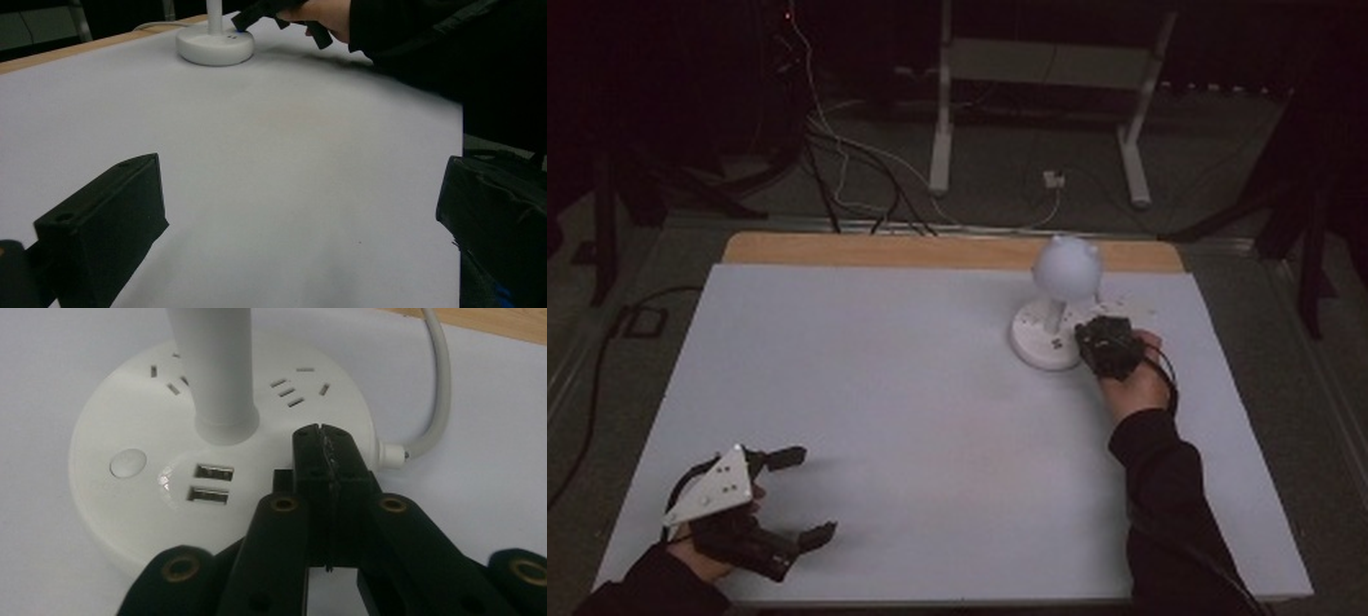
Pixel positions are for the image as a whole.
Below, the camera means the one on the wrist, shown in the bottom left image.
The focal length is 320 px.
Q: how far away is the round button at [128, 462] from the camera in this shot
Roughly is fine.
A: 0.11 m.
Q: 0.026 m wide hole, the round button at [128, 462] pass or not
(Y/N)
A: Y.
